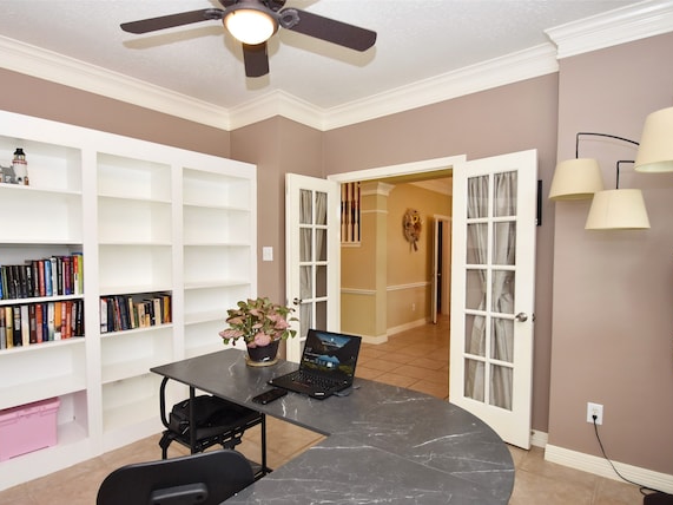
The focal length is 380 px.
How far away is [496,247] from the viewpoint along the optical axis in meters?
2.82

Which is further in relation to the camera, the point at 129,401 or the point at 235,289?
the point at 235,289

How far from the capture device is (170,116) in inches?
137

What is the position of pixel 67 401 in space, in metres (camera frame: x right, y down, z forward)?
(-2.00, 1.11, 2.79)

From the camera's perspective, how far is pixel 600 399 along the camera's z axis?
2.41 m

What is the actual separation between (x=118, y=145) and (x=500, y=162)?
2.77m

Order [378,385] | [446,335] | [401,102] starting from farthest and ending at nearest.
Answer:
1. [446,335]
2. [401,102]
3. [378,385]

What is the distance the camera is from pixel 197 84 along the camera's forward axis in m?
3.25

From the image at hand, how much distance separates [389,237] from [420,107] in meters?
3.03

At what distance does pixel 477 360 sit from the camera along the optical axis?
2.92m

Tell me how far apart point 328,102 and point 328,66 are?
27.6 inches

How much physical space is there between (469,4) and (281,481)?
8.36 ft

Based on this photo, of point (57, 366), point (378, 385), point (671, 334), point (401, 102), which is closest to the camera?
point (378, 385)

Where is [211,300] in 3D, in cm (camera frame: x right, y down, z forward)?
(-121, 46, 366)

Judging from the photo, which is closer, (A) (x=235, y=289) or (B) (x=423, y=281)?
(A) (x=235, y=289)

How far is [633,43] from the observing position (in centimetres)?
230

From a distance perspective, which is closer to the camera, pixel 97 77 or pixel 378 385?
pixel 378 385

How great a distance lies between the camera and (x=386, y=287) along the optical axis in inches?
236

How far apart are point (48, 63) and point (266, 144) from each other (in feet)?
5.64

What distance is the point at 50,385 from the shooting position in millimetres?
2542

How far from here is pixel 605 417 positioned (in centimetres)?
240

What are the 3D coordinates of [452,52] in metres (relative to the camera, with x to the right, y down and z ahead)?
(0.83, -1.43, 2.74)

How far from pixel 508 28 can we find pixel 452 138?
0.87 metres
